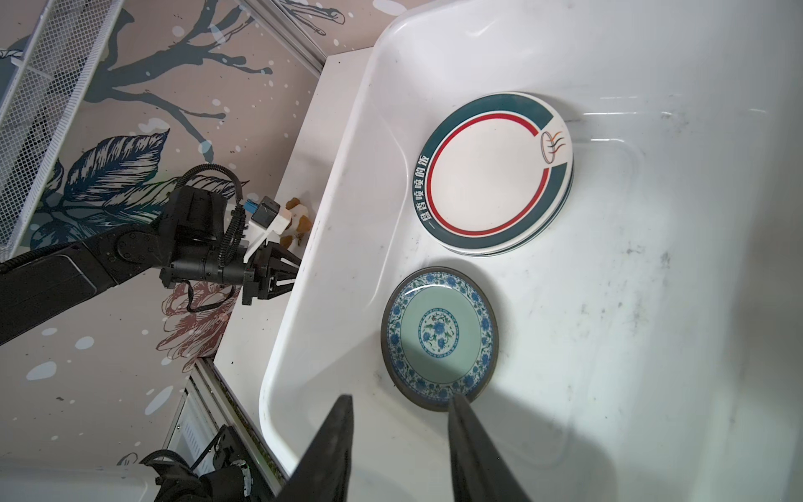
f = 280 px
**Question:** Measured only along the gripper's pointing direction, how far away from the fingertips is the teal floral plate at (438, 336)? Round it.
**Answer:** 8 in forward.

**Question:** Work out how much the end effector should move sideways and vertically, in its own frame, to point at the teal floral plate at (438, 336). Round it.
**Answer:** Move 2 in to the right and 6 in down.

